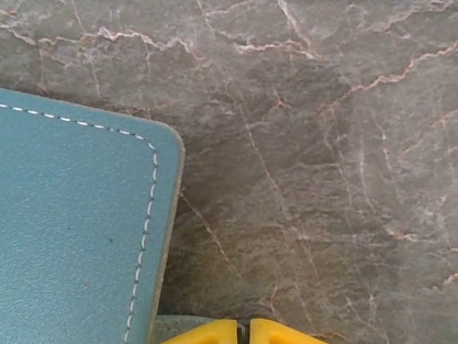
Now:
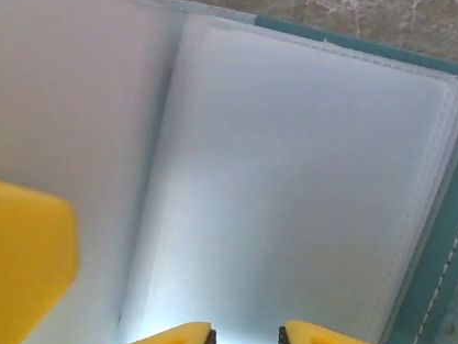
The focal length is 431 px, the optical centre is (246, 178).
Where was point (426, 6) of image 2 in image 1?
[159, 57]
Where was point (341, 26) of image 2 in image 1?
[79, 81]
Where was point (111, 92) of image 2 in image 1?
out of view
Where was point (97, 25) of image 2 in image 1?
out of view
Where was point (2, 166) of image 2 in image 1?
out of view
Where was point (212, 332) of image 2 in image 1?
on the gripper
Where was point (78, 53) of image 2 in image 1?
out of view
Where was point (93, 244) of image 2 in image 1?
out of view
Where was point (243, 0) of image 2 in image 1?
out of view
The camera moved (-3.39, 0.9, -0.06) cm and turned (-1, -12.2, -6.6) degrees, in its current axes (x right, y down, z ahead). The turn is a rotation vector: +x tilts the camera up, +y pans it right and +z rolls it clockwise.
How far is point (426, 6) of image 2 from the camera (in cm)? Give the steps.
In image 1: (159, 57)
Lens distortion: small
Without the rotation = (159, 57) rotated by (1, 12.2, 6.6) degrees = (266, 47)
Parallax in x = 266 - 426 = -160 px
Pixels from centre = 266 - 246 = 20 px
Depth = (focal length * move right - pixels from centre * move ahead) / parallax = (431 * (-3.39) - 20 * (-0.06)) / (-160) = (-1461.09 - (-1.2)) / (-160) = -1459.89 / (-160) = 9.1 cm
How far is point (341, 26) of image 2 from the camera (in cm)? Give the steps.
In image 1: (79, 81)
Lens distortion: small
Without the rotation = (79, 81) rotated by (1, 12.2, 6.6) degrees = (189, 66)
Parallax in x = 189 - 341 = -152 px
Pixels from centre = 189 - 246 = -57 px
Depth = (focal length * move right - pixels from centre * move ahead) / parallax = (431 * (-3.39) - (-57) * (-0.06)) / (-152) = (-1461.09 - 3.42) / (-152) = -1464.51 / (-152) = 9.6 cm
